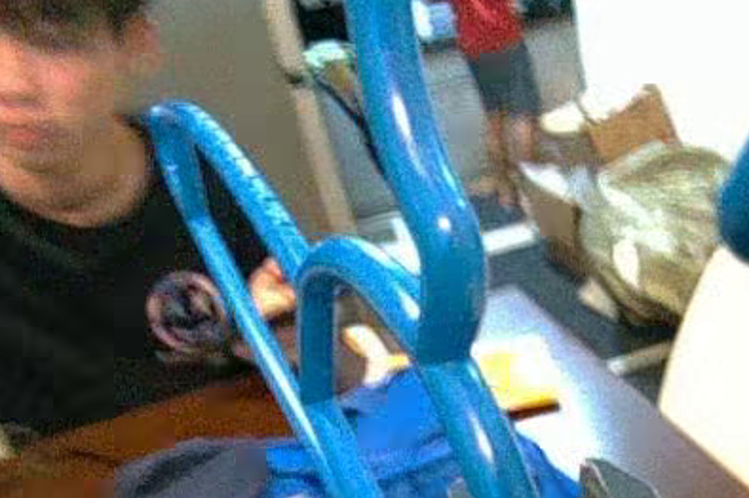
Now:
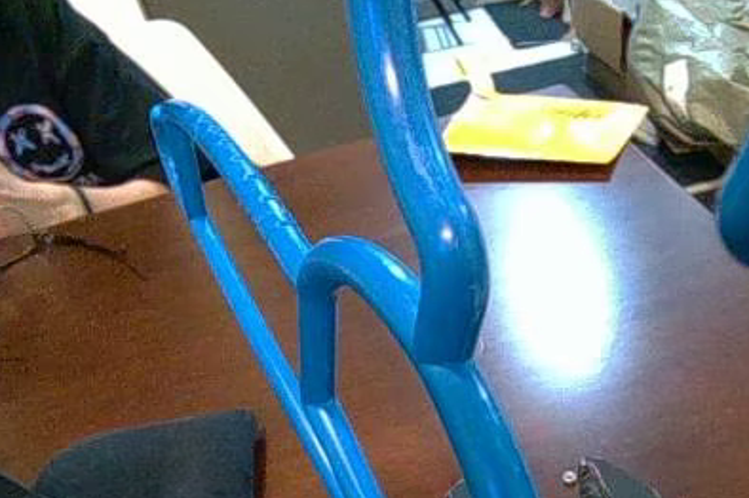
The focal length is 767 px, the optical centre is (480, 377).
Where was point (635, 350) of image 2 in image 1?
out of view
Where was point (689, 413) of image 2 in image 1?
out of view
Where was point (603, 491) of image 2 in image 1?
on the gripper
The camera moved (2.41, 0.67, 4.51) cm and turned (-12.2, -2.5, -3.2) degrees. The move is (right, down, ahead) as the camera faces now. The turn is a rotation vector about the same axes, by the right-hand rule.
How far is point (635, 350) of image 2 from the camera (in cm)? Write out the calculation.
Same point in image 1: out of view, so can't triangulate
Depth ≈ 36.5 cm
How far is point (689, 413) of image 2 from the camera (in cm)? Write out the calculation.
Same point in image 1: out of view, so can't triangulate
Depth ≈ 32.8 cm
